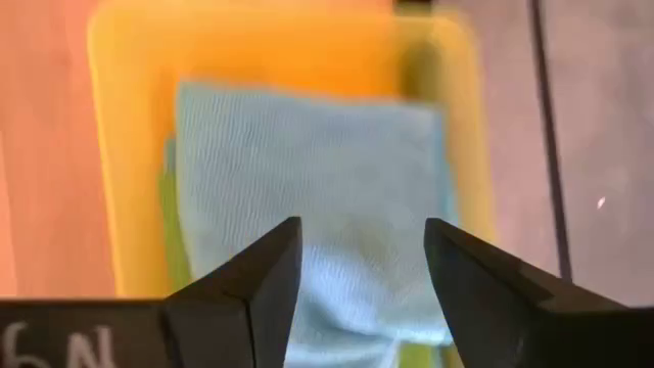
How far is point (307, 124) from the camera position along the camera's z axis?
16.1 centimetres

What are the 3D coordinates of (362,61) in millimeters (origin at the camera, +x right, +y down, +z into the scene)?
(24, -85, 230)

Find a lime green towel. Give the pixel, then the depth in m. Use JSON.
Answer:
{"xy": [170, 230], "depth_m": 0.187}

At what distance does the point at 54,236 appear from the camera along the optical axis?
17.2cm

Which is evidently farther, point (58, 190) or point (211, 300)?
point (58, 190)

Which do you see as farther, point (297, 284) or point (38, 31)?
point (38, 31)

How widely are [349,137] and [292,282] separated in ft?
0.30

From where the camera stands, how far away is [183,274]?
188 mm

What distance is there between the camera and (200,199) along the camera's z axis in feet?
0.47

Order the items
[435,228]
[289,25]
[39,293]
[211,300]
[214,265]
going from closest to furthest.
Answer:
[211,300]
[435,228]
[214,265]
[39,293]
[289,25]

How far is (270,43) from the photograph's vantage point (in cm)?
21.2

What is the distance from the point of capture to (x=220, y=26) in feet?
0.66

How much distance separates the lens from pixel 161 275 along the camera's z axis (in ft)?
0.61

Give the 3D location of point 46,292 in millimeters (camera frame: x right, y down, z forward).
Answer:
(-146, 56, 171)

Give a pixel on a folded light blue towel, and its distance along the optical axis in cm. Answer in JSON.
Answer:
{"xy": [327, 184], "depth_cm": 15.8}

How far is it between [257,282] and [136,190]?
15.1cm

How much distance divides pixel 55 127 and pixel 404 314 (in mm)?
200

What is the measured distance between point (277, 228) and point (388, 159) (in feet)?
0.28

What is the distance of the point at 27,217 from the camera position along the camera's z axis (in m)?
0.17
